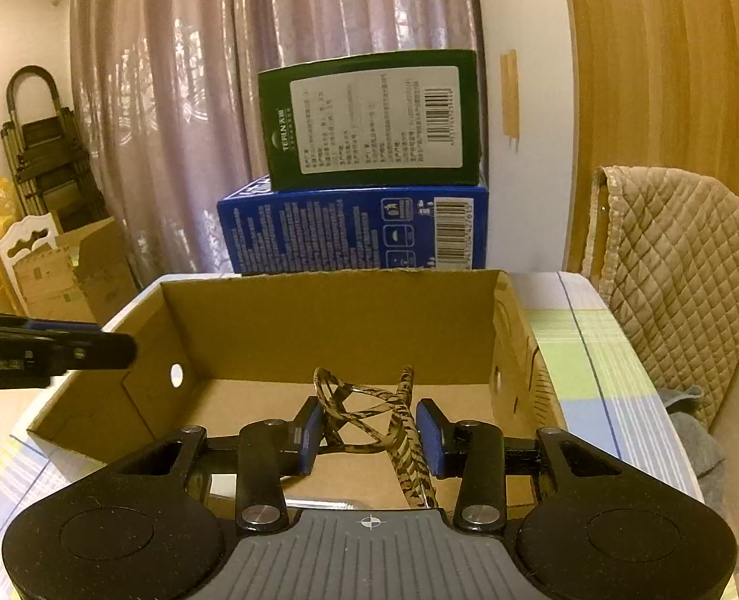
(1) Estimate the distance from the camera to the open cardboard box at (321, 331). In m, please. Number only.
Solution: 0.346
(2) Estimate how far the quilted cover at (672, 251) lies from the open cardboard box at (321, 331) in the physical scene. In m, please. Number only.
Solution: 0.525
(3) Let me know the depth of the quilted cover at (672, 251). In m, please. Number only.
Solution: 0.431
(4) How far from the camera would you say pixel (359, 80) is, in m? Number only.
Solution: 0.287
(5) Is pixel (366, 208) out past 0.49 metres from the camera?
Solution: no
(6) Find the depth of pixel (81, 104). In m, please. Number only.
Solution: 1.278
